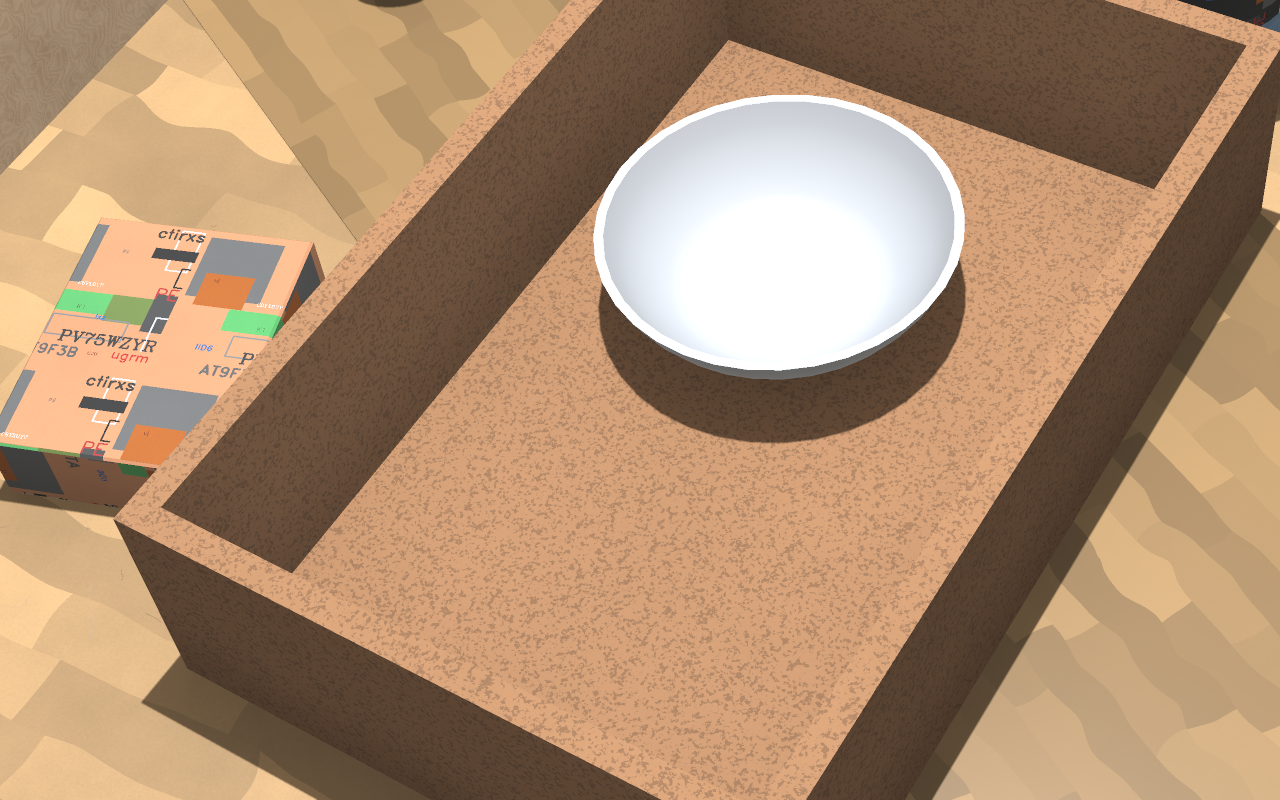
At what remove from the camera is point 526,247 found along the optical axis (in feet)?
2.38

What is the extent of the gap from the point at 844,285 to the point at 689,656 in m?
0.14

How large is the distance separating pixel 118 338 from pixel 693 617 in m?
0.20

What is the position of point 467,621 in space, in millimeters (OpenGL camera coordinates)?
(-49, -64, -658)

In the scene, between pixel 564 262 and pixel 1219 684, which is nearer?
pixel 1219 684

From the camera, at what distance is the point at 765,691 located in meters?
0.63

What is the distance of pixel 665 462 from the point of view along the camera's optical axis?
2.249 ft

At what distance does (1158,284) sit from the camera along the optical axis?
642 mm

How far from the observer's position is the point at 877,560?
2.152ft

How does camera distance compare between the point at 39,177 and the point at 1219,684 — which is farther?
the point at 39,177

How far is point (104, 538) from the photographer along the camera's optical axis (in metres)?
0.69

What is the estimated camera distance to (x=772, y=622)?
0.65 meters

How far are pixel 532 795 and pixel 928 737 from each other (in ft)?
0.35

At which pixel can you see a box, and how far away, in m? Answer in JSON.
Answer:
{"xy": [143, 353], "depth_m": 0.704}

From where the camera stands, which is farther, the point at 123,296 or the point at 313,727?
the point at 123,296

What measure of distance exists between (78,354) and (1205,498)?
34.1cm

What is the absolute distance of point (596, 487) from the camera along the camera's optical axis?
0.68 meters

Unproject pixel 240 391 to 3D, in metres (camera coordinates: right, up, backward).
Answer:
(-0.109, 0.002, -0.625)
